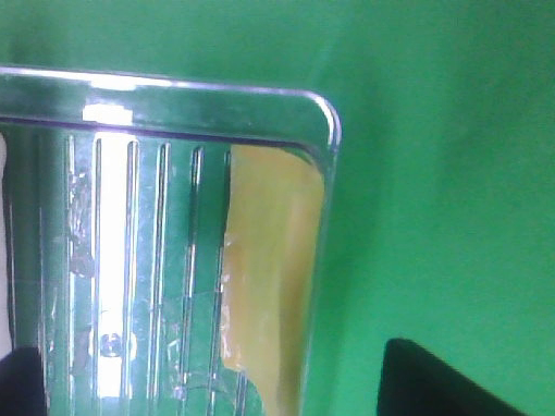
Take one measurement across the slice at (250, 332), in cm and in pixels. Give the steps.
Physical span ~ 3.0 cm
Edges: (221, 330), (303, 337)
Apparent span = sqrt((303 - 221)**2 + (337 - 330)**2) = 82 px
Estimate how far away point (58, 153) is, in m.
0.186
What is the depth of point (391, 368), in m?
0.114
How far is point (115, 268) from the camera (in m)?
0.195
